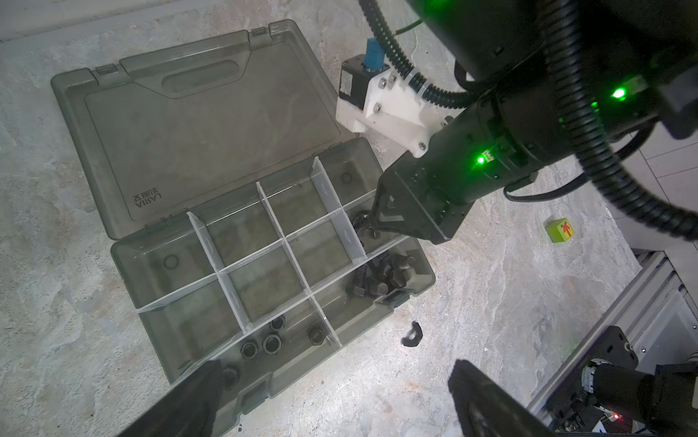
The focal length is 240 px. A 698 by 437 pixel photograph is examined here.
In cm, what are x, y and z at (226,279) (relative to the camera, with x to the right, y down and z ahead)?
(-12.1, 5.0, 26.3)

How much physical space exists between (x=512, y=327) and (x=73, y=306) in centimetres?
56.1

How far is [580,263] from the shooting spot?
17.11 inches

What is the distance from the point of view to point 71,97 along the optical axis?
275 millimetres

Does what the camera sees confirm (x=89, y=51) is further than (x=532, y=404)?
No

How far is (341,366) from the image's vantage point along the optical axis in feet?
1.004

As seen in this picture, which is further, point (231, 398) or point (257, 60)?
point (257, 60)

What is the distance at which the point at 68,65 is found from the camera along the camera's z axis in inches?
11.19

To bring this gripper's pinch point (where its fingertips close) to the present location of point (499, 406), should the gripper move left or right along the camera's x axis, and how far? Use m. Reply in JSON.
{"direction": "right", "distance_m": 0.044}

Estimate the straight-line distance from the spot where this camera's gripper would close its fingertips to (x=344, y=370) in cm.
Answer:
24.1

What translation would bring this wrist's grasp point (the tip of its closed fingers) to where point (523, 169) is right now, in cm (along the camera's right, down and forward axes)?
(11.9, -8.6, 6.2)

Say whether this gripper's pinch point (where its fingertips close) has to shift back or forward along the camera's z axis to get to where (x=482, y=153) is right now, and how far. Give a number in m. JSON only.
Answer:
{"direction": "forward", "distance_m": 0.069}

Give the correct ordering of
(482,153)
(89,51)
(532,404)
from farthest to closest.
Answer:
1. (532,404)
2. (89,51)
3. (482,153)

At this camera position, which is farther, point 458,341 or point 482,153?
point 458,341

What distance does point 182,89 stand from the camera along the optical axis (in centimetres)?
31.1

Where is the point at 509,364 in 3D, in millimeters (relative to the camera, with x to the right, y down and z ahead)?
(257, 191, 366)

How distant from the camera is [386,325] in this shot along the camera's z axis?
0.329 metres

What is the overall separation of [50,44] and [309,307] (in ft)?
1.377

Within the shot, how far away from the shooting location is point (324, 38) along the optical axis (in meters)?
0.378

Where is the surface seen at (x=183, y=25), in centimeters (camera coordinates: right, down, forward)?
(-20.9, -25.5, 32.6)

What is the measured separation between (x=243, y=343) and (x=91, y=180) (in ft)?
0.744

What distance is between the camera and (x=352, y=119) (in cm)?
21.4

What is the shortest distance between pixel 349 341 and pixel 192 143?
0.956ft

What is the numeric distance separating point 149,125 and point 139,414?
0.299 meters

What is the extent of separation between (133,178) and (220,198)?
0.115 metres

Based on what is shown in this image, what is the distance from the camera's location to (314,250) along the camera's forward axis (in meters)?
0.318

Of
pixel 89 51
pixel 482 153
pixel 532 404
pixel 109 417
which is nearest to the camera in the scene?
pixel 482 153
